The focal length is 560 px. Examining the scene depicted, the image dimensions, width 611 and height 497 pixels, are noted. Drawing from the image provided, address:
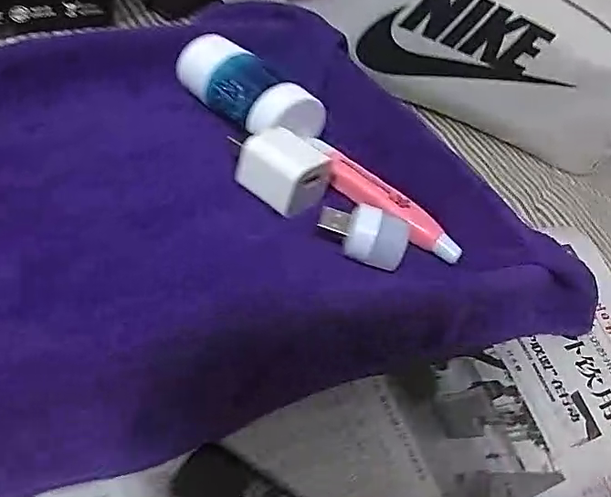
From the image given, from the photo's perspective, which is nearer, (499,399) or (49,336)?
(49,336)

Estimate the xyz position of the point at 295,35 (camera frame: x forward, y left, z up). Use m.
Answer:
(0.315, 0.001, 0.127)

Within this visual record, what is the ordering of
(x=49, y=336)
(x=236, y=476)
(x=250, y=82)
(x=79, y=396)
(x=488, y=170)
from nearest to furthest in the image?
1. (x=79, y=396)
2. (x=236, y=476)
3. (x=49, y=336)
4. (x=250, y=82)
5. (x=488, y=170)

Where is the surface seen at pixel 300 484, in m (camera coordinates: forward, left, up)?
(0.159, 0.000, -0.071)

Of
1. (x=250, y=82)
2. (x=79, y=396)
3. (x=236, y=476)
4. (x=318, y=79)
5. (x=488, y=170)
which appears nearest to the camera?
(x=79, y=396)

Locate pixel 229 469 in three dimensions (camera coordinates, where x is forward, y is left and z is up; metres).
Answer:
(0.145, 0.020, -0.061)

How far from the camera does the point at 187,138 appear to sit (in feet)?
0.864

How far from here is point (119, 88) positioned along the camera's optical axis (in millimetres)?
276

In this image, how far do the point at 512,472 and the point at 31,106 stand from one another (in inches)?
10.62

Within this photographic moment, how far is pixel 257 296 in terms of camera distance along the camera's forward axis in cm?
20.2

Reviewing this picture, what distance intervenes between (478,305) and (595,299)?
3.68 inches

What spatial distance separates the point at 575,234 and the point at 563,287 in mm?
98

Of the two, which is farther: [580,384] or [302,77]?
[302,77]

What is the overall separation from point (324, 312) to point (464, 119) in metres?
0.259

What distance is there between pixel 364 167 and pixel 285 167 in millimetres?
71

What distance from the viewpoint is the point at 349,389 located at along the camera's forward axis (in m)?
0.190

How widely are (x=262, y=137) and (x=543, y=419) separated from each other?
162 mm

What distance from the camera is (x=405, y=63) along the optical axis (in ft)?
1.119

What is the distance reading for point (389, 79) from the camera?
1.148ft

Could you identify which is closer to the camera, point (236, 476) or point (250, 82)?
point (236, 476)

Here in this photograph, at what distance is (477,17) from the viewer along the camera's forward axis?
0.319 m

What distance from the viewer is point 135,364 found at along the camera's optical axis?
0.428 ft

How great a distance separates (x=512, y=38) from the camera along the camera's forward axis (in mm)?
324
